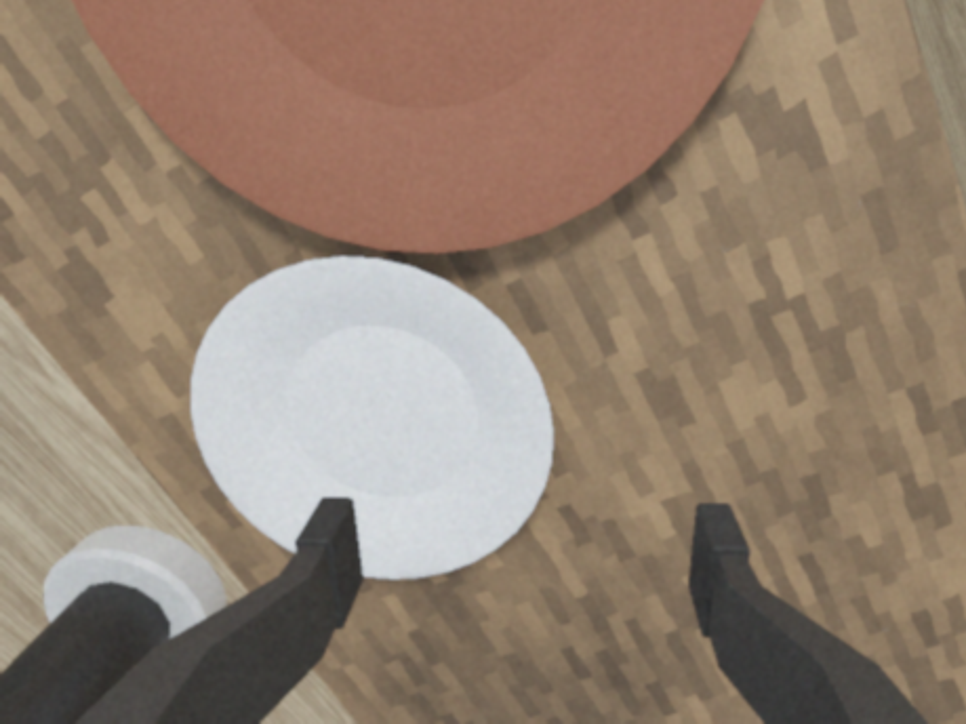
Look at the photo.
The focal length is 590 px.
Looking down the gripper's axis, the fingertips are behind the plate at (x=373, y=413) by 0.137 m.
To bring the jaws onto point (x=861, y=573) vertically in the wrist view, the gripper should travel 0.130 m down.
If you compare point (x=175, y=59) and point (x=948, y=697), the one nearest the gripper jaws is point (x=175, y=59).
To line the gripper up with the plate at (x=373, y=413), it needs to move 0.080 m left.
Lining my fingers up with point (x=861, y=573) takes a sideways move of 0.165 m right.
